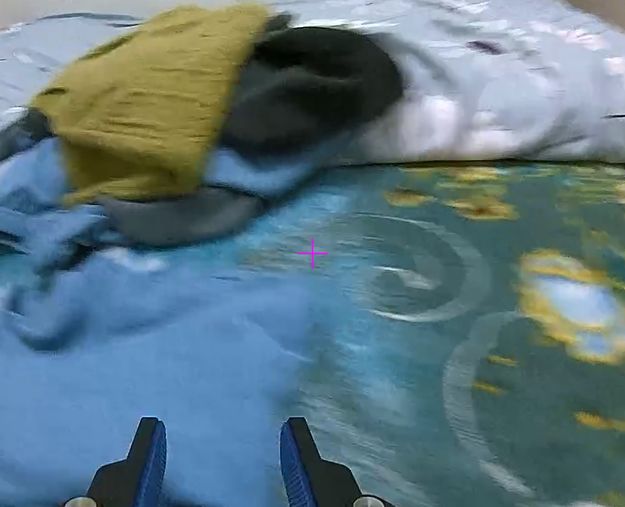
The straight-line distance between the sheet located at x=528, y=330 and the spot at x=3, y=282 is 40.0cm.
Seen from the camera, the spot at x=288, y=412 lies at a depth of 17.7cm.
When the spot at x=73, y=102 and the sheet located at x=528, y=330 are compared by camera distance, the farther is the spot at x=73, y=102.
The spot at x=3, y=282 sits 29.8cm from the camera.
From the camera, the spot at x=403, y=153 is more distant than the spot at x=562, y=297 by 11.2cm.
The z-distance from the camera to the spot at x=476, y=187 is 29.2cm.
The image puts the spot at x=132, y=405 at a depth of 17.5cm.
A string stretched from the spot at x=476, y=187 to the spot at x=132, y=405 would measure 26.8cm.
